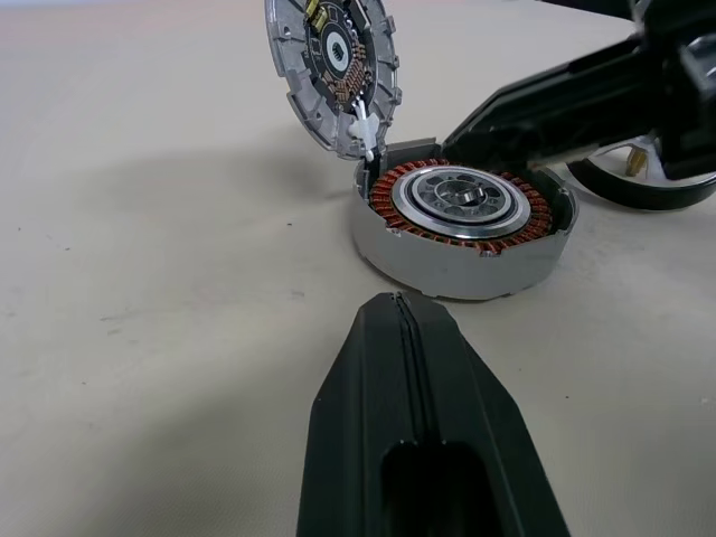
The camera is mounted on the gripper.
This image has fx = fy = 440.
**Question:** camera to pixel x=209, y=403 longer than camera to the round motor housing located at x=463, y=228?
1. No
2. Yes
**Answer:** 1

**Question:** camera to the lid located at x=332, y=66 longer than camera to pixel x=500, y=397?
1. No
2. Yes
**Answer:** 2

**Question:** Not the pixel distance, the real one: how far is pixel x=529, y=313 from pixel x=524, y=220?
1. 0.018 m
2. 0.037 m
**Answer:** 2

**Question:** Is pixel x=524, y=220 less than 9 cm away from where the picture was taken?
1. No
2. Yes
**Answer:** 1

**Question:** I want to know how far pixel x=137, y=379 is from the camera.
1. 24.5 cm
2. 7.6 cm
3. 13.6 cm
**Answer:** 3

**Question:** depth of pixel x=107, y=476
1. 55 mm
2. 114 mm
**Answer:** 2

